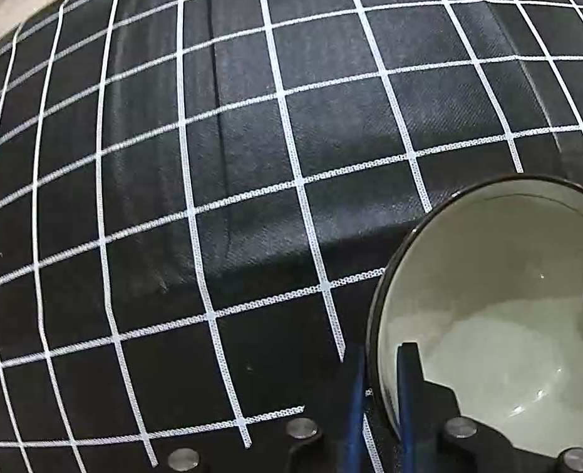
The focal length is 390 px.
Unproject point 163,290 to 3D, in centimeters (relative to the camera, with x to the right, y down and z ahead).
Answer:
(-5.7, 2.3, 16.3)

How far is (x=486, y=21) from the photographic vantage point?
0.17m

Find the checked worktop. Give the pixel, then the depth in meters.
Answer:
(311, 114), 0.170 meters

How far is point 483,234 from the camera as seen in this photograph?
0.12 meters

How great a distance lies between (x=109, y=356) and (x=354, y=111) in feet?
0.53

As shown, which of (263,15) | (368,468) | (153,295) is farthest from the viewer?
(263,15)

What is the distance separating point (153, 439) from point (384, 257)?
0.13 m

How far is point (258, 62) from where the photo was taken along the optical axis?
180mm

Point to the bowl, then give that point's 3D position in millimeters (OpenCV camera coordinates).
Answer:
(511, 321), at (86, 34, 131)

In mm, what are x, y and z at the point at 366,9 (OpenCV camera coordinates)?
(34, -124, 181)

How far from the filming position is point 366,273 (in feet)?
0.50

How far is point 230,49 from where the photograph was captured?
7.27 inches

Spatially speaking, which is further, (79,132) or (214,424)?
(79,132)

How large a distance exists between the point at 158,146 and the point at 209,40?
0.07 meters

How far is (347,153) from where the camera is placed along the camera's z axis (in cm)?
16.4

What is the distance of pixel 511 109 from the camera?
0.16 metres

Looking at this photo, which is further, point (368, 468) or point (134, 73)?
point (134, 73)

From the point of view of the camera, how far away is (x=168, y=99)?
18.3 centimetres

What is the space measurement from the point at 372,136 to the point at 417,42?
62mm
